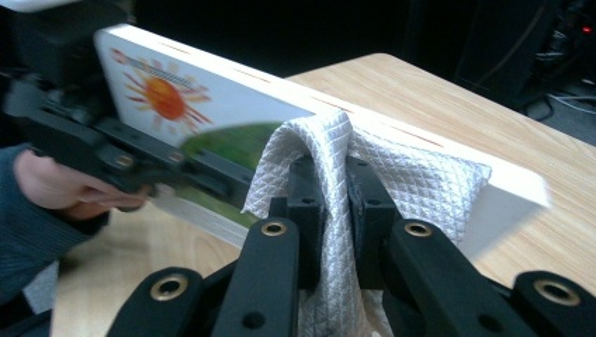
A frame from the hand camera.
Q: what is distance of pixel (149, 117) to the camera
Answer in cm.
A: Around 14.9 centimetres.
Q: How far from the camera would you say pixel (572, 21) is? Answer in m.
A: Around 1.440 metres.
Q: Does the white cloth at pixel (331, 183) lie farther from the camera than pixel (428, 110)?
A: No.
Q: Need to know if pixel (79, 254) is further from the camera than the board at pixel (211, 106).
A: Yes.
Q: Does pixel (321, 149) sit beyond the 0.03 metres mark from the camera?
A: Yes.
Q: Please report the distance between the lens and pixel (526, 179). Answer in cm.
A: Around 10.4 centimetres.
